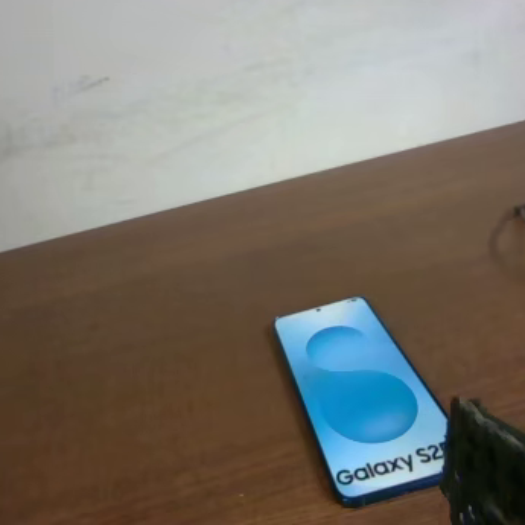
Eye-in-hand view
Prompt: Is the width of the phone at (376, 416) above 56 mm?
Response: Yep

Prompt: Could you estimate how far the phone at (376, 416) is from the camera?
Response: Around 291 mm.

